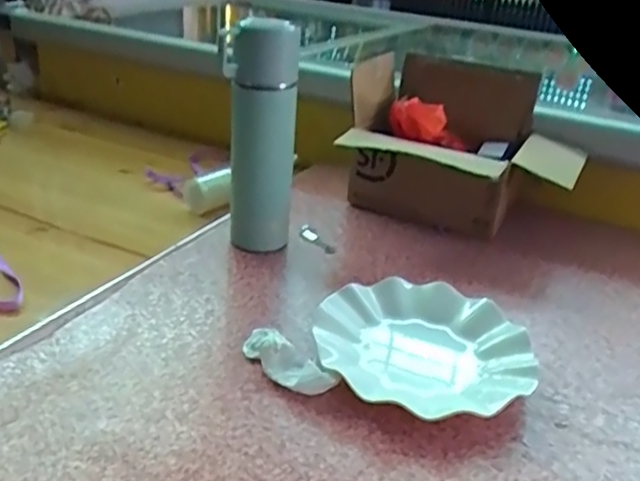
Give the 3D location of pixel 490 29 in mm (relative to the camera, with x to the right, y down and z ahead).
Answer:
(517, -636, 1883)

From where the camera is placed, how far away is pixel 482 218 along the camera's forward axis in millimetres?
733

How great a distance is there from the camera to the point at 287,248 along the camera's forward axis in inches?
27.04

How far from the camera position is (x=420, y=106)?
725 millimetres

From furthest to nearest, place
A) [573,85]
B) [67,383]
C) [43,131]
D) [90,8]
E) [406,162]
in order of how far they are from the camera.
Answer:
[573,85]
[90,8]
[43,131]
[406,162]
[67,383]

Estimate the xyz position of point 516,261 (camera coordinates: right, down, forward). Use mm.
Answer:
(225, 25, 713)

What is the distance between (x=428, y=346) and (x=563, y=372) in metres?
0.115

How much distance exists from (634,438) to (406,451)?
17.8 centimetres

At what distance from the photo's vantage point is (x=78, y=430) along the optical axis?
437mm

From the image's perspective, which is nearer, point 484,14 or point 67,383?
point 67,383

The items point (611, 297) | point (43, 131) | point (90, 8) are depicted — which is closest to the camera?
point (611, 297)

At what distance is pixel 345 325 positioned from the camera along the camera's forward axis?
54.6cm

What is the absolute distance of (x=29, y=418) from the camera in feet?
1.464

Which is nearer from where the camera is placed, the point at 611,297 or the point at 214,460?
the point at 214,460

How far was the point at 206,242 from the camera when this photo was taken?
0.696 metres

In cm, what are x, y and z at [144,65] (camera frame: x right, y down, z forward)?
(-29.1, -29.0, 103.1)

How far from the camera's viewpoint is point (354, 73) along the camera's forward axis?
28.75 inches

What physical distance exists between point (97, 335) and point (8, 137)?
580 millimetres

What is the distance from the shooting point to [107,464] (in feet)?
1.353

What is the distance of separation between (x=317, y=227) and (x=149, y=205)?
0.784 ft

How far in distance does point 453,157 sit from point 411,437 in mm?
337

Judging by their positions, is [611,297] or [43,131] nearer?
[611,297]

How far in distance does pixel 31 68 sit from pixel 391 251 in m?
0.819
